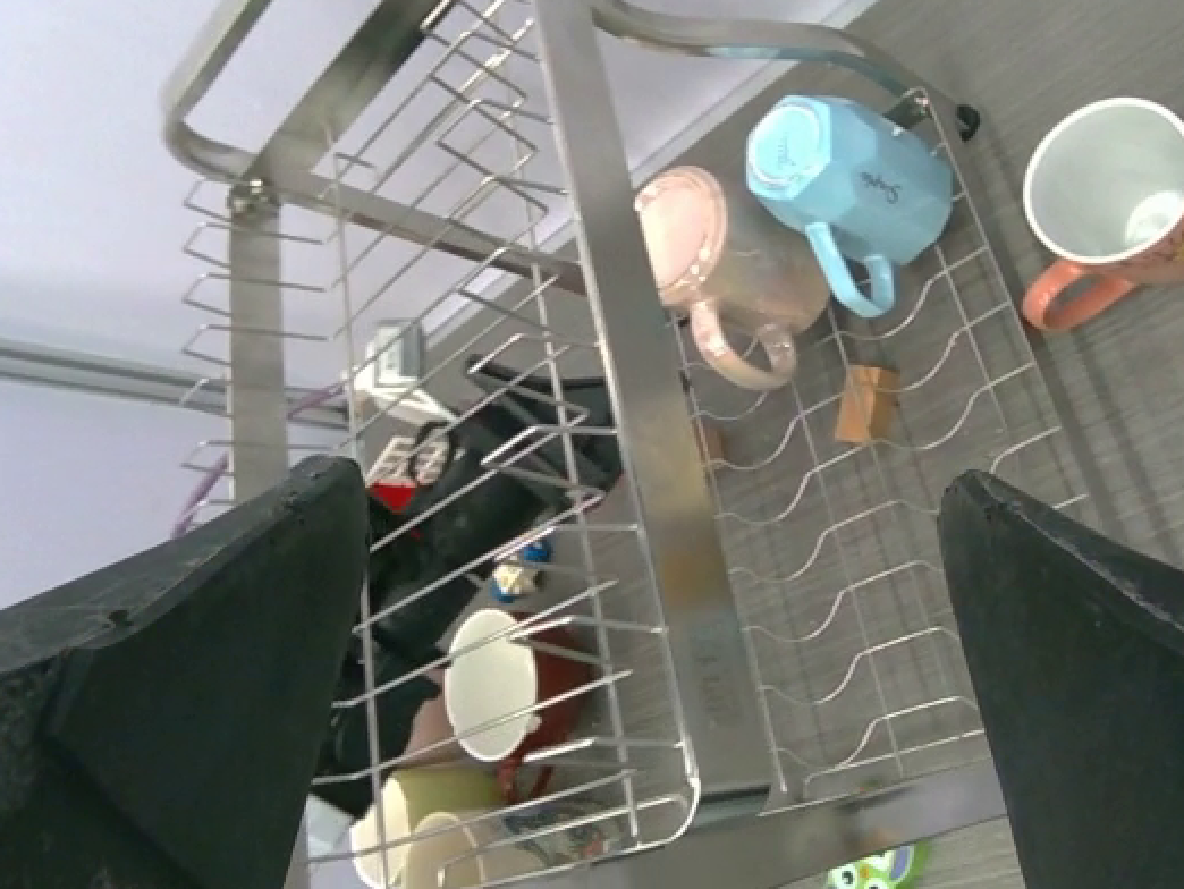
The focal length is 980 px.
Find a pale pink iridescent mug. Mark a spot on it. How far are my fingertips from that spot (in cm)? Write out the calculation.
Where the fingertips would meet: pixel (650, 482), depth ~ 14.9 cm
Pale pink iridescent mug: pixel (740, 277), depth ~ 57.2 cm
Ahead = object depth - fingertip depth = 57.2 - 14.9 = 42.3 cm
Right of the fingertips ~ 4.4 cm
Down from the fingertips ~ -6.8 cm
Total distance = sqrt(ahead**2 + right**2 + down**2) = sqrt(42.3**2 + 4.4**2 + (-6.8)**2) = 43.1 cm
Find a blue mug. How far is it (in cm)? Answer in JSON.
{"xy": [847, 175], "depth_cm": 52.4}
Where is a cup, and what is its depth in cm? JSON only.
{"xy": [1119, 182], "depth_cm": 52.2}
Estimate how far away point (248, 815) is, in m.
0.106
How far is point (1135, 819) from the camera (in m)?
0.088
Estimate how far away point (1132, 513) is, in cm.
53.0
